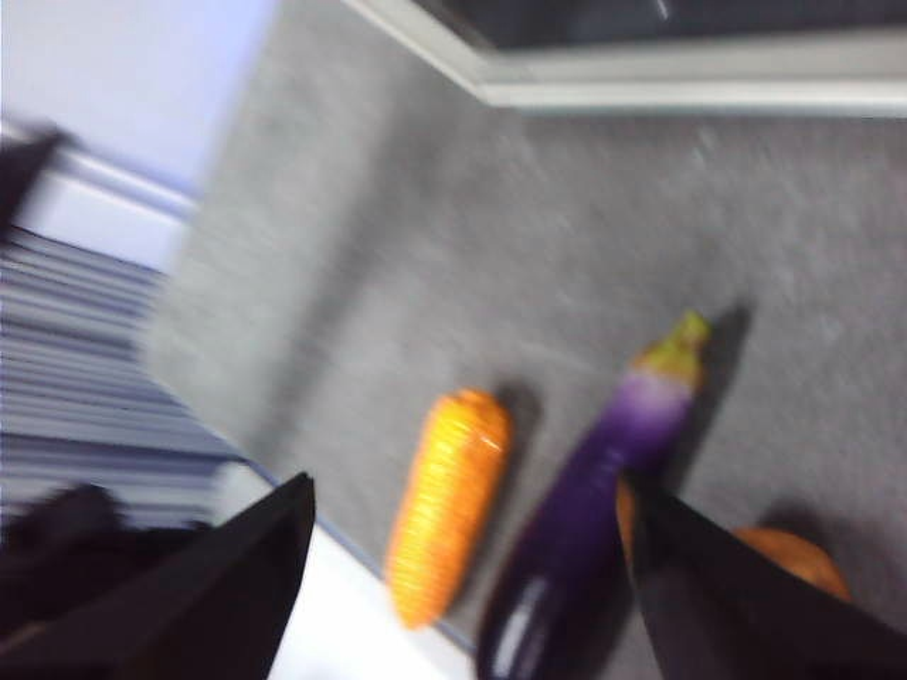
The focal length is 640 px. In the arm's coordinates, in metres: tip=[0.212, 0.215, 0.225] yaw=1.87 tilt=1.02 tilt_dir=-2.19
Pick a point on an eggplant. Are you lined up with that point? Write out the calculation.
Eggplant: at (569, 546)
Going straight down, the gripper lands at: (789, 541)
Gap right in the picture ≈ -0.077 m
Gap up in the picture ≈ 0.000 m
Picture right, in the arm's axes = (cos(yaw), sin(yaw)) = (cos(1.87), sin(1.87)) = (-0.295, 0.956)
Picture up, in the arm's axes = (-sin(yaw), cos(yaw)) = (-0.956, -0.295)
Move = gap right × picture right + gap up × picture up = -0.077 × (-0.295, 0.956) + 0.000 × (-0.956, -0.295) = (0.023, -0.074) m
Target = tip + move = (0.212, 0.215) + (0.023, -0.074) = (0.235, 0.141) m
Length of the move = √(0.023² + (-0.074)²) = 0.077 m
Lined up (within 0.02 m)? 0.077 ≥ 0.02, so no
